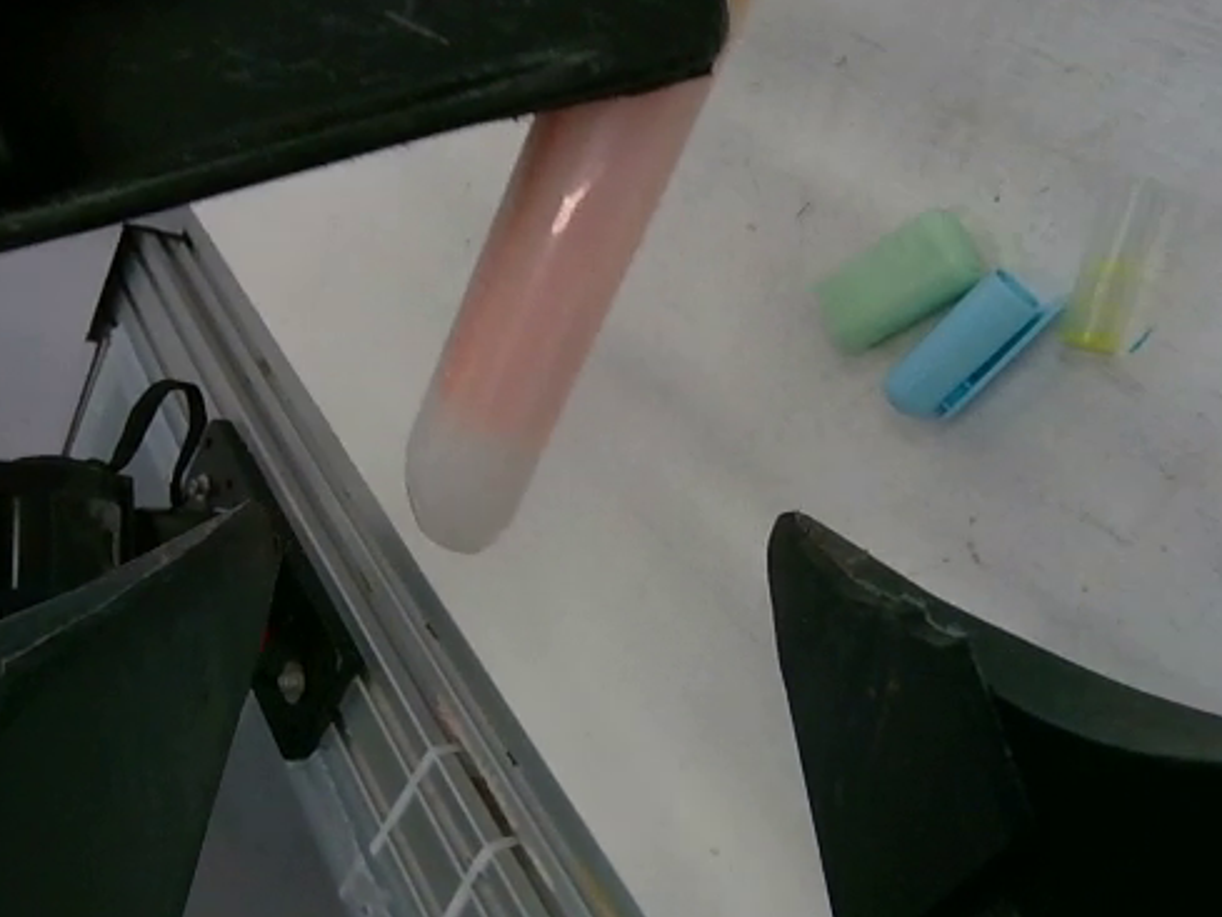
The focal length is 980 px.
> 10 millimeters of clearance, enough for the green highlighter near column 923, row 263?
No.
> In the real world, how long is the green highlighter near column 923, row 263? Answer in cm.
Approximately 4.2 centimeters.
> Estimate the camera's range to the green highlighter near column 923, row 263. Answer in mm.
That's 246 millimeters.
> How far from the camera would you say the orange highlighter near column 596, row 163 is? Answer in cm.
It's about 10.9 centimeters away.
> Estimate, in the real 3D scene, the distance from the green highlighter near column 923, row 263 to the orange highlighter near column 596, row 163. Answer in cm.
About 16.2 centimeters.
